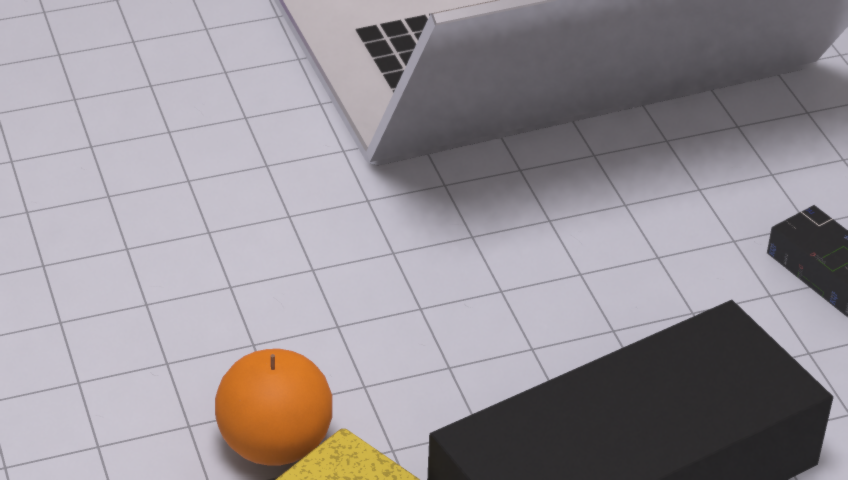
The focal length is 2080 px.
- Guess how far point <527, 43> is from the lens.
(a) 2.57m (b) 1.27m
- b
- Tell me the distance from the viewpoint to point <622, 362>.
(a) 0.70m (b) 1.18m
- b
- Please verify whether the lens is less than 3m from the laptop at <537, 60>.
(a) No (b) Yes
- b
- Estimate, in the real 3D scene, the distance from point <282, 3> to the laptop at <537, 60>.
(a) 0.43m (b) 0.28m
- b
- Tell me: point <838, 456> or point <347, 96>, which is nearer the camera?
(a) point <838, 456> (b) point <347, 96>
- a
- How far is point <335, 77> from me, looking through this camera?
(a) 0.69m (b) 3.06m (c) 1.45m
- c
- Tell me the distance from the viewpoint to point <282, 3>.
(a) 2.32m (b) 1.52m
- b
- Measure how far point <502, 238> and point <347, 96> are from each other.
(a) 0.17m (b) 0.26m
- a
